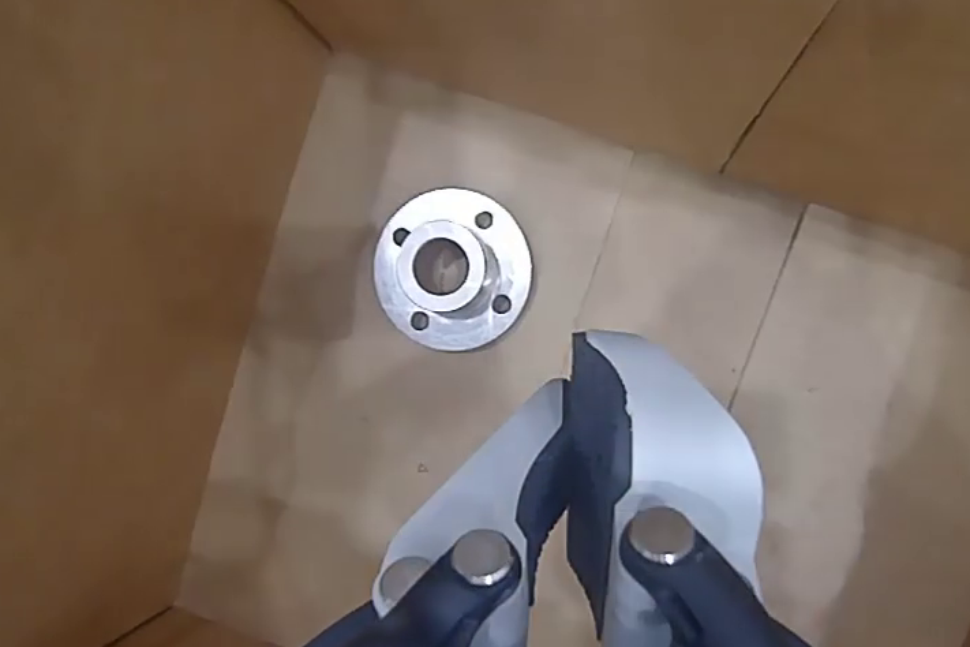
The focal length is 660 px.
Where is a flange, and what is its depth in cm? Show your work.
Location: (449, 261)
Edge pixels: (452, 187), (452, 350)
Size in the image = 350 − 187 = 163 px
True size ≈ 5.5 cm
Depth = focal length × true size / size in the image = 660 × 5.5 / 163 = 22.3 cm
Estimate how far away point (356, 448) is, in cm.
24.0
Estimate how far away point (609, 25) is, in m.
0.142
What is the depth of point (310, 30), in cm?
21.0
